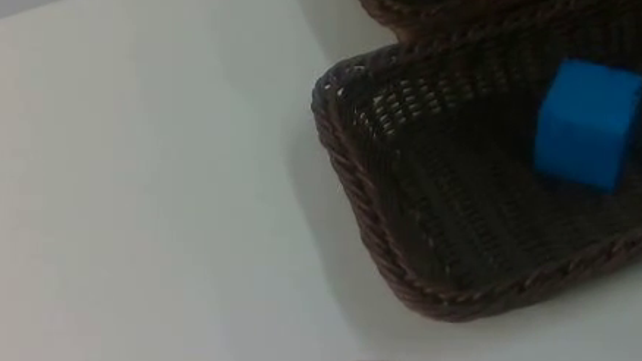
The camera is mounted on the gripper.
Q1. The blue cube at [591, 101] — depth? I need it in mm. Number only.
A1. 505

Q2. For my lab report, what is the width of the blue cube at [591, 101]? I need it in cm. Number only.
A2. 5.0

